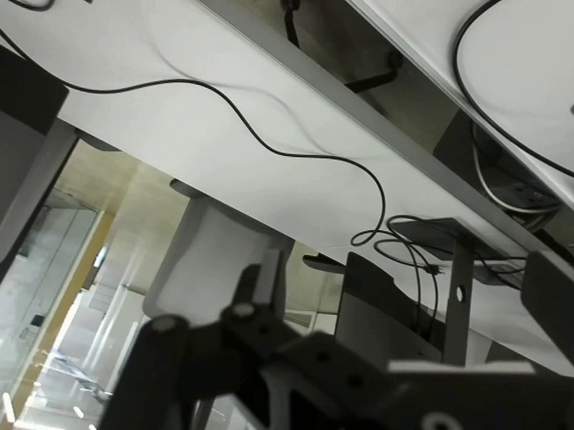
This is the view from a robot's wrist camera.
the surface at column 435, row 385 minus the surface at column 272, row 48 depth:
-0.524 meters.
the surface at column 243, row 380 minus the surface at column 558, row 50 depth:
-0.326 meters.
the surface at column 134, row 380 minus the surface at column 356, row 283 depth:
-0.703 meters.
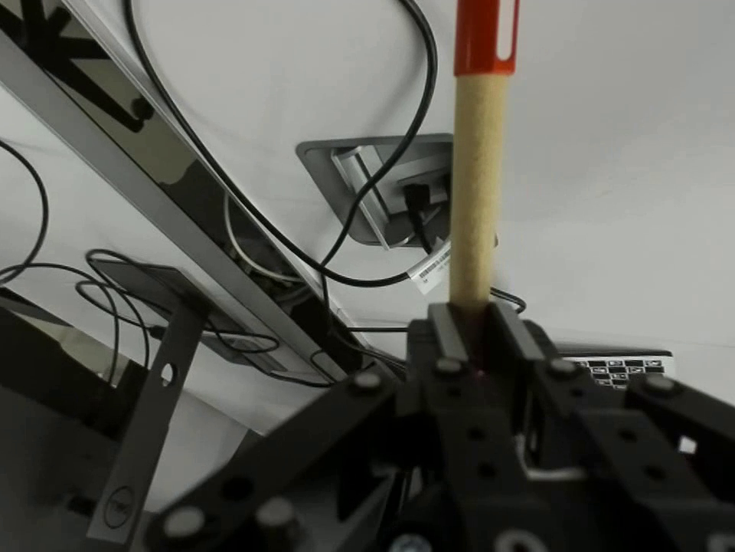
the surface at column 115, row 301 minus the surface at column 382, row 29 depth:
0.663 meters.
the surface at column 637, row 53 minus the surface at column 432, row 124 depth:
-0.087 meters.
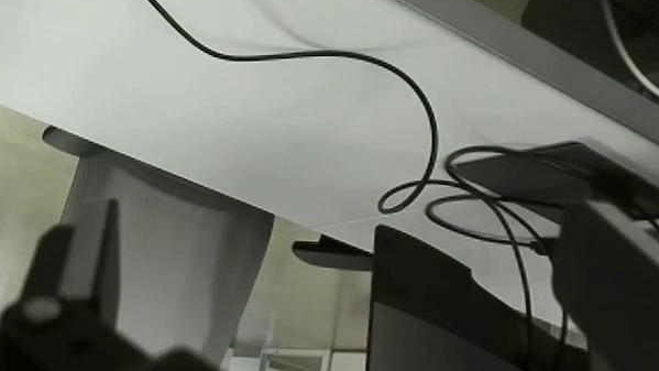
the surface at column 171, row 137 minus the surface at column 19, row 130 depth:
-2.559 meters.
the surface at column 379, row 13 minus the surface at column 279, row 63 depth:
-0.123 meters.
